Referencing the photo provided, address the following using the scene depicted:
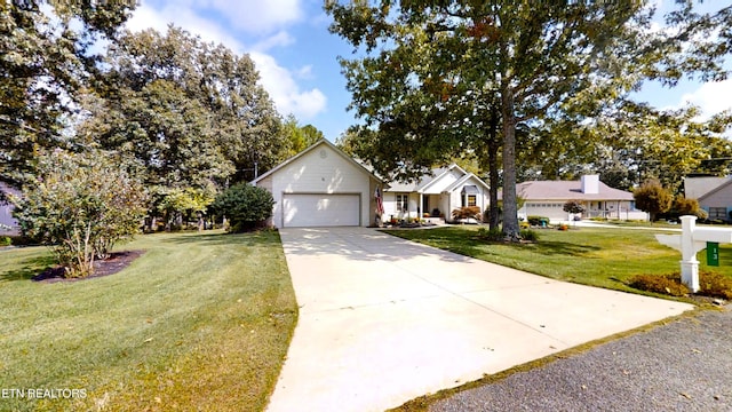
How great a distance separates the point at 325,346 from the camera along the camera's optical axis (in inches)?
121

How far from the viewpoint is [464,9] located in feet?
33.0

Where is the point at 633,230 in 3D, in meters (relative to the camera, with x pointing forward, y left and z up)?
(16.41, -15.44, -1.42)

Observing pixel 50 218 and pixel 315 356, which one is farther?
pixel 50 218

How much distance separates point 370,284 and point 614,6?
32.7 feet

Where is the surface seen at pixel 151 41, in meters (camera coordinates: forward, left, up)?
(19.81, 14.97, 11.46)

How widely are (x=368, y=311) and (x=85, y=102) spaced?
1940cm

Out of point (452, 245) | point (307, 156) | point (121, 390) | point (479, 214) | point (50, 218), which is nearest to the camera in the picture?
point (121, 390)

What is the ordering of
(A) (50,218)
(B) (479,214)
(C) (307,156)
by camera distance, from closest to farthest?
(A) (50,218) → (C) (307,156) → (B) (479,214)

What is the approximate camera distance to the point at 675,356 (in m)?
2.79

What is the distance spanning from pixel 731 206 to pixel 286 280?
39960mm

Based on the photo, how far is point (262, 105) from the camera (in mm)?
24656

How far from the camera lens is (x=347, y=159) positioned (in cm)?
1738

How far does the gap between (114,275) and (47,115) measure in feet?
39.2

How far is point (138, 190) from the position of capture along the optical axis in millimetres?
7570

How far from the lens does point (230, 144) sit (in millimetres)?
22141

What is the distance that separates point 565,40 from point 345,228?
12.4m

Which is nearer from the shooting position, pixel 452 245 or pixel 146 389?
pixel 146 389

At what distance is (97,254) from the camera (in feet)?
23.2

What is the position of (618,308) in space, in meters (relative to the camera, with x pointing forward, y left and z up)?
(4.13, -3.67, -1.49)

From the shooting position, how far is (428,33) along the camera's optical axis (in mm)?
10883

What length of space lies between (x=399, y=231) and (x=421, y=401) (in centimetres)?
1220

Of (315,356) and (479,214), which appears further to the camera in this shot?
(479,214)
